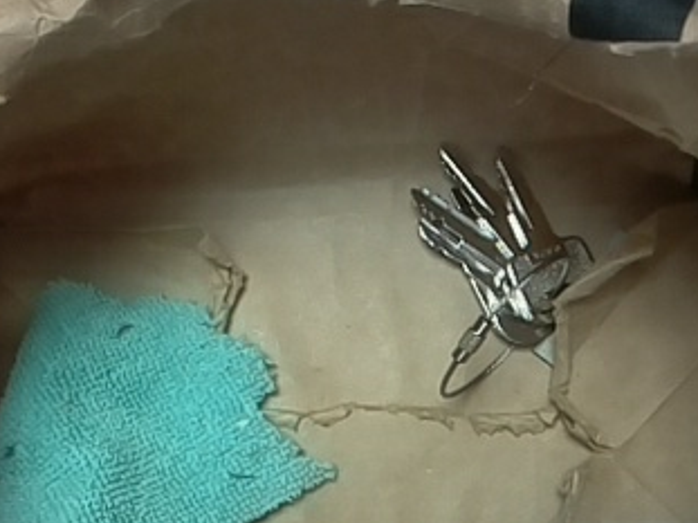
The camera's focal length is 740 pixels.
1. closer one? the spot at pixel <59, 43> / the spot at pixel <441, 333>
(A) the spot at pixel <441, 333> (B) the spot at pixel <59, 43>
(B)
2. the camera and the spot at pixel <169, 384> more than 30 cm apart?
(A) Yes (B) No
(B)
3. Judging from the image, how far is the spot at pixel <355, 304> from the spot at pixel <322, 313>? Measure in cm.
1.1 cm
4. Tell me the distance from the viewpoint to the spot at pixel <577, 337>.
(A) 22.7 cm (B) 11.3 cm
(A)
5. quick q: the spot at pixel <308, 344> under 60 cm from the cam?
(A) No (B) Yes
(B)
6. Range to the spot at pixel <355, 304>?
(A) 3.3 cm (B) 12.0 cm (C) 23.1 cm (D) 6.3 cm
(C)
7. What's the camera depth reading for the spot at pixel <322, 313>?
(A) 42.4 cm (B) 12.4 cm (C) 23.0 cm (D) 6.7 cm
(C)
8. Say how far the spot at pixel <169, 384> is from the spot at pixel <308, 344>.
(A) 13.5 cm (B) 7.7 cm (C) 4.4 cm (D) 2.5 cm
(C)
